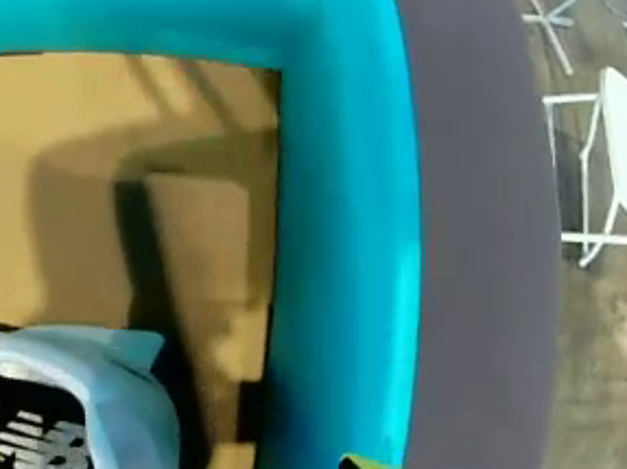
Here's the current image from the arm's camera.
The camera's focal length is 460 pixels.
Please compare the spot at <481, 51> and the spot at <304, 326> and say which is nearer to the camera.

The spot at <304, 326>

From the camera, how far is the spot at <529, 406>?

311 mm

Work out which of the spot at <276, 459> and the spot at <407, 343> is closer to the camera.

The spot at <407, 343>

Please report the distance between the lens and the spot at <320, 256>.

191 mm

